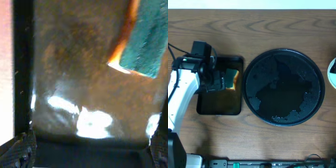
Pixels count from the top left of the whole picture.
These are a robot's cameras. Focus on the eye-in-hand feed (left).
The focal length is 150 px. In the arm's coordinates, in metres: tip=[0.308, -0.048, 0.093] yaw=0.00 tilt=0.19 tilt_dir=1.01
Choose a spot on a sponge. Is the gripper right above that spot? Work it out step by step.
Sponge: pixel (148, 37)
Spot straight below the gripper: (84, 87)
Gap right in the picture ≈ 0.064 m
Gap up in the picture ≈ 0.061 m
Picture right, in the arm's axes = (cos(yaw), sin(yaw)) = (cos(0.00), sin(0.00)) = (1.000, 0.000)
Picture up, in the arm's axes = (-sin(yaw), cos(yaw)) = (0.000, 1.000)
Move = gap right × picture right + gap up × picture up = 0.064 × (1.000, 0.000) + 0.061 × (0.000, 1.000) = (0.064, 0.061) m
Goal = tip + move = (0.308, -0.048) + (0.064, 0.061) = (0.372, 0.013) m
Length of the move = √(0.064² + 0.061²) = 0.088 m
Lined up (within 0.02 m)? 0.088 ≥ 0.02, so no
